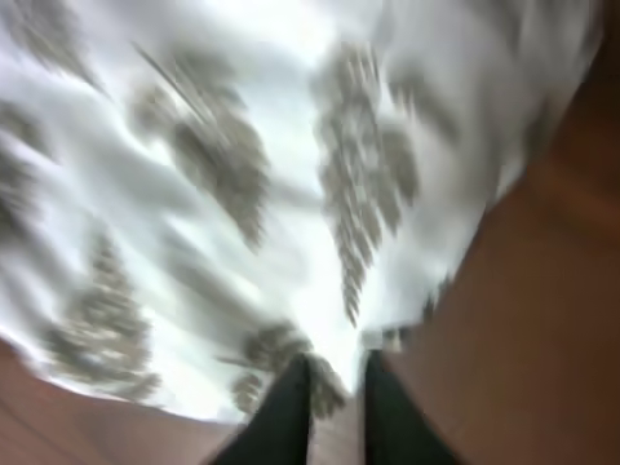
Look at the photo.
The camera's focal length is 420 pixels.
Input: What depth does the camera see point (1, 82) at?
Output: 0.212 m.
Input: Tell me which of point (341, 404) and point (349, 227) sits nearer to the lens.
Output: Point (349, 227).
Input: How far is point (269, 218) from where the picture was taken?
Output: 0.192 m.
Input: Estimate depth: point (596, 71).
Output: 0.164 m.
